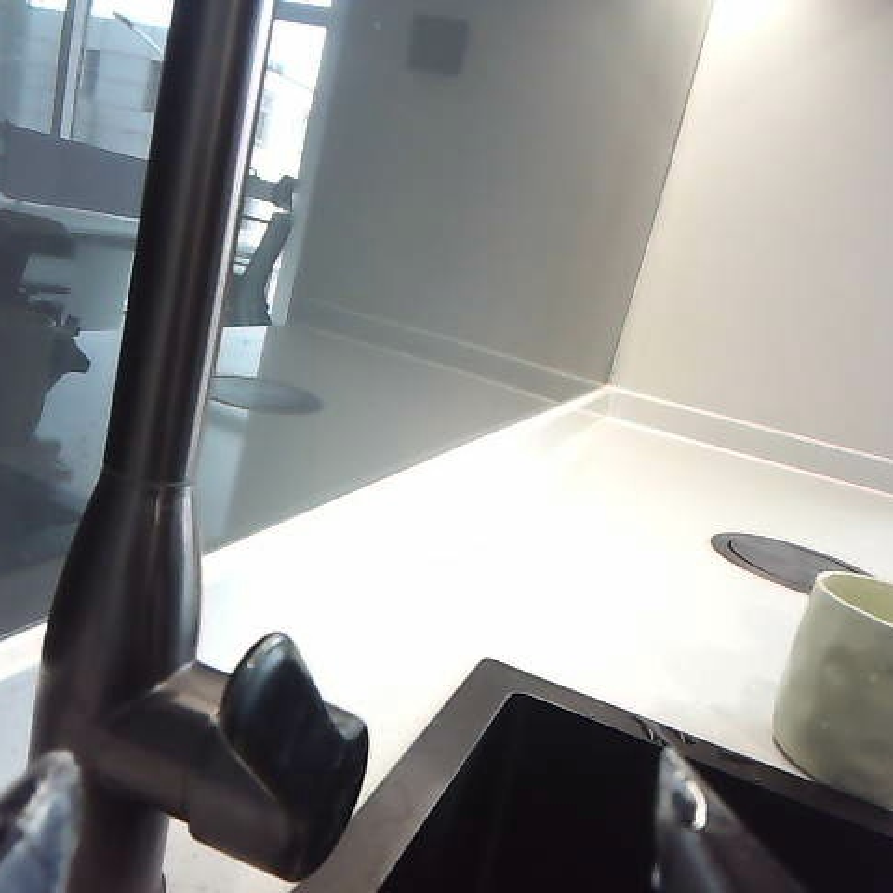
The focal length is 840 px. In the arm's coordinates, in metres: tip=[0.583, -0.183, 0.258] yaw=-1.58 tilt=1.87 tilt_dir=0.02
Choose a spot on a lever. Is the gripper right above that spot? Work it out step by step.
Lever: at (289, 746)
Going straight down, the gripper lands: below the image
Gap right in the image ≈ -0.018 m
Gap up in the image ≈ 0.077 m
Image right, in the arm's axes = (cos(yaw), sin(yaw)) = (cos(-1.58), sin(-1.58)) = (-0.009, -1.000)
Image up, in the arm's axes = (-sin(yaw), cos(yaw)) = (1.000, -0.009)
Move = gap right * image right + gap up * image up = -0.018 * (-0.009, -1.000) + 0.077 * (1.000, -0.009) = (0.077, 0.017) m
Goal = tip + move = (0.583, -0.183) + (0.077, 0.017) = (0.660, -0.166) m
Length of the move = sqrt(0.077^2 + 0.017^2) = 0.079 m
Lined up (within 0.02 m)? 0.079 >= 0.02, so no
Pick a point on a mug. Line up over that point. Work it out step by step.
Mug: at (875, 687)
Going straight down, the gripper lands: below the image
Gap right in the image ≈ 0.236 m
Gap up in the image ≈ 0.298 m
Image right, in the arm's axes = (cos(yaw), sin(yaw)) = (cos(-1.58), sin(-1.58)) = (-0.009, -1.000)
Image up, in the arm's axes = (-sin(yaw), cos(yaw)) = (1.000, -0.009)
Move = gap right * image right + gap up * image up = 0.236 * (-0.009, -1.000) + 0.298 * (1.000, -0.009) = (0.296, -0.239) m
Goal = tip + move = (0.583, -0.183) + (0.296, -0.239) = (0.879, -0.422) m
Length of the move = sqrt(0.296^2 + (-0.239)^2) = 0.380 m
Already lined up (within 0.02 m)? 0.380 >= 0.02, so no
